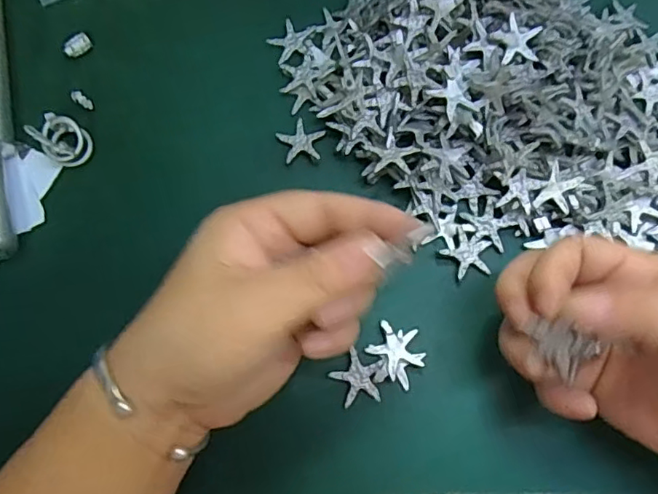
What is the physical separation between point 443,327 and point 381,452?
0.071m

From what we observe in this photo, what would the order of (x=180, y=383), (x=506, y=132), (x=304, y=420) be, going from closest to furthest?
(x=180, y=383) < (x=304, y=420) < (x=506, y=132)

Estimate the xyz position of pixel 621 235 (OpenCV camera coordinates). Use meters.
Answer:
(0.161, -0.006, 0.308)

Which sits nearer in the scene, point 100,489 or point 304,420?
point 100,489

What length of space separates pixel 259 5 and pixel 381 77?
9.5 centimetres

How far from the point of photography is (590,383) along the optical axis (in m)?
0.261

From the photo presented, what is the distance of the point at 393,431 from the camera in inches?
11.19

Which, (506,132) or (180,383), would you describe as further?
(506,132)

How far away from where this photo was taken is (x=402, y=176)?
308 mm

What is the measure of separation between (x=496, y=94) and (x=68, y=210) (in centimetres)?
24.5

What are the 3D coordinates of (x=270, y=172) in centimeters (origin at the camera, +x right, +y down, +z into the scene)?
(-3.3, -4.2, 31.6)

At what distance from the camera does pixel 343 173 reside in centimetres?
32.0

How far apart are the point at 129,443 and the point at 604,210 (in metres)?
0.261

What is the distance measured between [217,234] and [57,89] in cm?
18.1

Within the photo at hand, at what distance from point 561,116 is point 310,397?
206 mm

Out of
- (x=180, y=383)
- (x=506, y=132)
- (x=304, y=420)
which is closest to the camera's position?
(x=180, y=383)

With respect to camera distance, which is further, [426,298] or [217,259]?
[426,298]

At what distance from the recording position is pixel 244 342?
0.199 metres

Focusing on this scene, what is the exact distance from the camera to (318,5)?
0.344 metres

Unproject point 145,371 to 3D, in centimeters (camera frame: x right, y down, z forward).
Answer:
(-6.5, 4.4, 19.9)

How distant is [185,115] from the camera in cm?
32.5

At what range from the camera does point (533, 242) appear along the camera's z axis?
308 millimetres

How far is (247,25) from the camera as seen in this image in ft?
1.117
